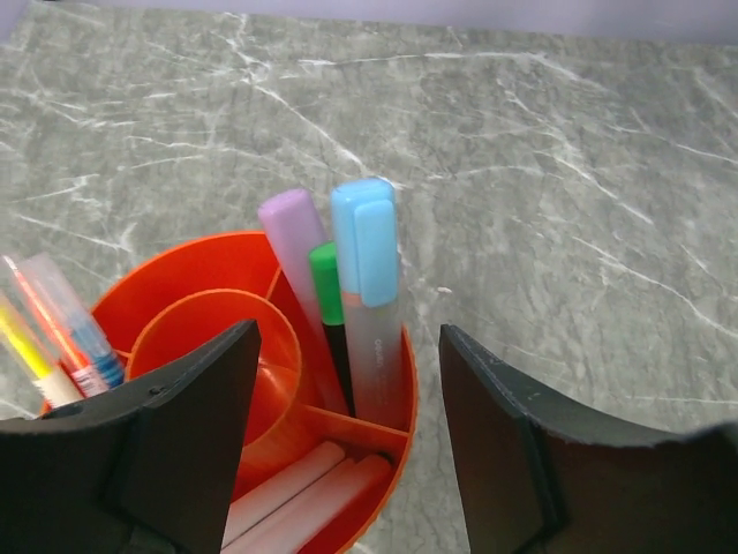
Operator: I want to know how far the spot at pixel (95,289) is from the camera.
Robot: 0.307 metres.
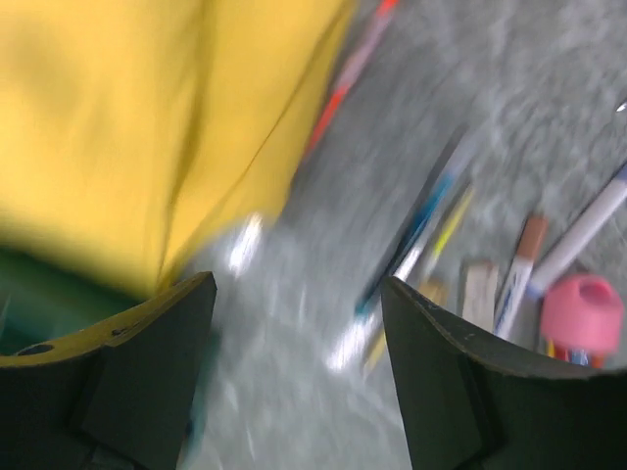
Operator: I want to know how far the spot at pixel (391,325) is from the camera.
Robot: 0.137 metres.
